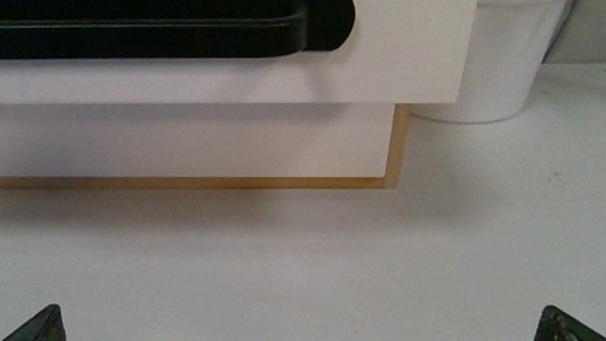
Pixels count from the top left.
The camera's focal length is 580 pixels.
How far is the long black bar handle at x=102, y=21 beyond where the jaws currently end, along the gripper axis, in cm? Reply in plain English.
Counting only the direction the gripper points, the long black bar handle at x=102, y=21 is ahead of the jaw tips by 15.5 cm.
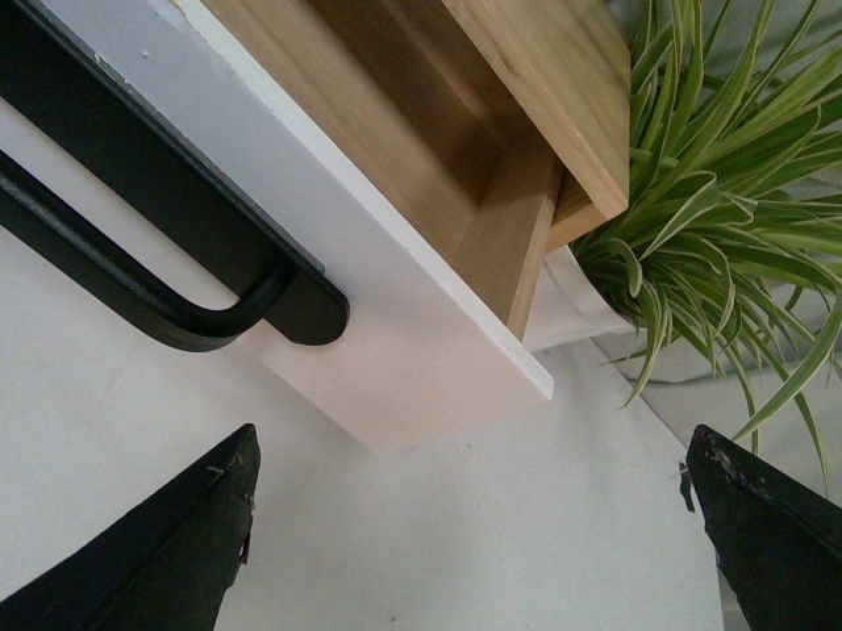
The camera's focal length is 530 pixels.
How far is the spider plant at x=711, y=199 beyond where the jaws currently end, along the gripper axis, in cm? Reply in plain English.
Counting only the direction the gripper points, the spider plant at x=711, y=199 is ahead of the jaw tips by 19.4 cm.
